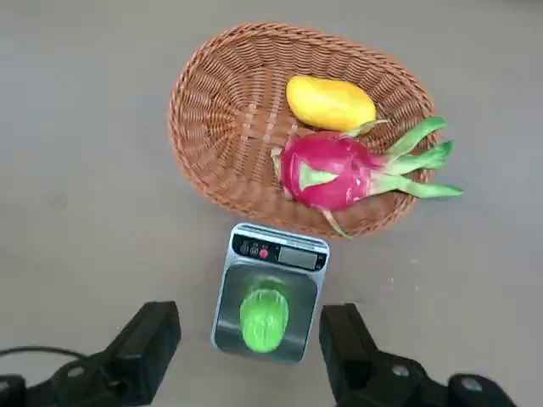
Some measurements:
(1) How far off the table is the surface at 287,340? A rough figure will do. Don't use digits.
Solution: One inch.
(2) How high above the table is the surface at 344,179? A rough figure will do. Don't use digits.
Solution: Five inches.
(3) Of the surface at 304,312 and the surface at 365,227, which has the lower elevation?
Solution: The surface at 304,312.
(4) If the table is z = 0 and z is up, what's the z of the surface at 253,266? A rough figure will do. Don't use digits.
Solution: One inch.
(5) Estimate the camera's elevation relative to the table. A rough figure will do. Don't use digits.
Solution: Nineteen inches.
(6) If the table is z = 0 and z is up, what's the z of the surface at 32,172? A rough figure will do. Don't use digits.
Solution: Zero inches.
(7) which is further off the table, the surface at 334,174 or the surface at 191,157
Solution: The surface at 334,174.
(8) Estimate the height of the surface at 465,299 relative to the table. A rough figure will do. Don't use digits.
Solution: Zero inches.
